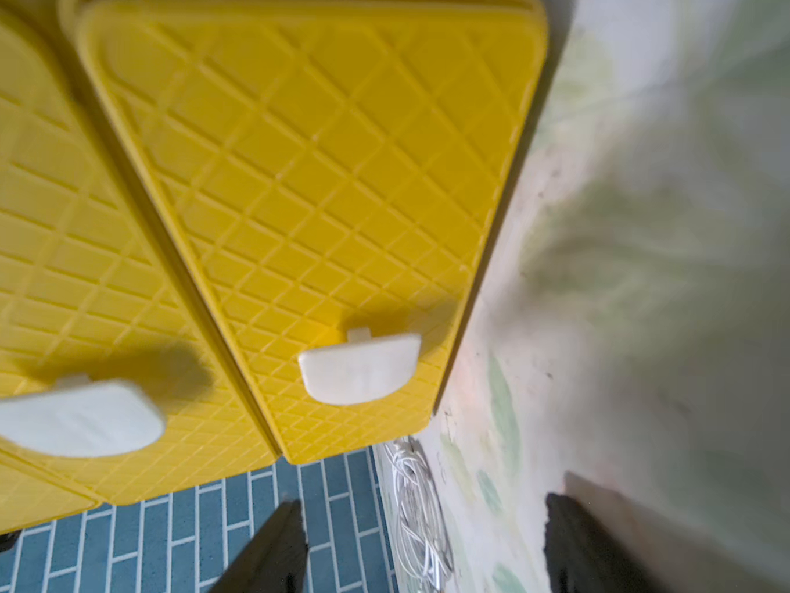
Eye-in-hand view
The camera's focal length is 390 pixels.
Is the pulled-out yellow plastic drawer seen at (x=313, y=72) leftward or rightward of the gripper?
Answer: Left for the pulled-out yellow plastic drawer seen at (x=313, y=72).
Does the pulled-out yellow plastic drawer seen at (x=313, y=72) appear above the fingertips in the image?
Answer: Yes.
